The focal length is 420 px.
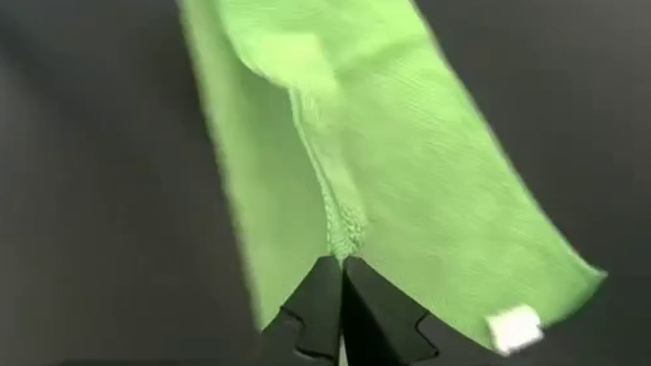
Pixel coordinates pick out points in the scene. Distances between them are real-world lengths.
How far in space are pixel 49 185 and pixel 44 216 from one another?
2.2cm

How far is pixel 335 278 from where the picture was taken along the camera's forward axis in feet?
0.292

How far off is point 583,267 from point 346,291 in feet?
0.629

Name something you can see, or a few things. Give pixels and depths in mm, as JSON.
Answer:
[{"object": "small white tag", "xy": [515, 330], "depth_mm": 213}]

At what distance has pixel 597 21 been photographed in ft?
0.984

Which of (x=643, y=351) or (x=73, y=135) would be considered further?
(x=73, y=135)

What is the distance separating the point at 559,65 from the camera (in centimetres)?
28.7

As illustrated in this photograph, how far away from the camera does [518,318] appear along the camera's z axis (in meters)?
0.216

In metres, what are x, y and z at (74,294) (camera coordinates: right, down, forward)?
(-0.147, 0.065, 0.233)

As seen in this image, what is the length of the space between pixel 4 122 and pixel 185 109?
13.3cm

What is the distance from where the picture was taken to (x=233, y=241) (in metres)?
0.244

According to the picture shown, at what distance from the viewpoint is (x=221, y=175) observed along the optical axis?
0.858 ft

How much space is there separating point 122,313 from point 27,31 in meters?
0.247

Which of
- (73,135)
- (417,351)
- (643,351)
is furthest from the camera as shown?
(73,135)

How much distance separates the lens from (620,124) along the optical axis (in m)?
0.266

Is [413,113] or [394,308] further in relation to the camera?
[413,113]

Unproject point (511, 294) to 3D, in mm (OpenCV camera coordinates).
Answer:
(97, 58, 221)

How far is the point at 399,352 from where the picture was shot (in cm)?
6.2
